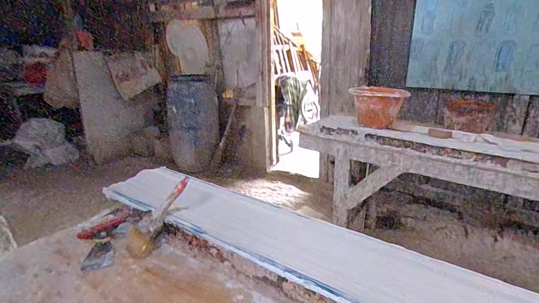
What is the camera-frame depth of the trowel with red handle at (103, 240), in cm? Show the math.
Edges: (102, 221), (102, 268)
Real size parallel to the image plane: about 10.7 cm
Size in the image = 268 - 221 = 47 px
Focal length: about 310 px
Distance from the camera = focal length * real size / size in the image = 310 * 10.7 / 47 = 70.6 cm
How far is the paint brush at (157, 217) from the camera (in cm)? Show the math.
Edges: (188, 179), (129, 255)
Real size parallel to the image plane: about 22.4 cm
Size in the image = sqrt((188 - 129)^2 + (255 - 179)^2) = 96 px
Distance from the camera = focal length * real size / size in the image = 310 * 22.4 / 96 = 72.3 cm
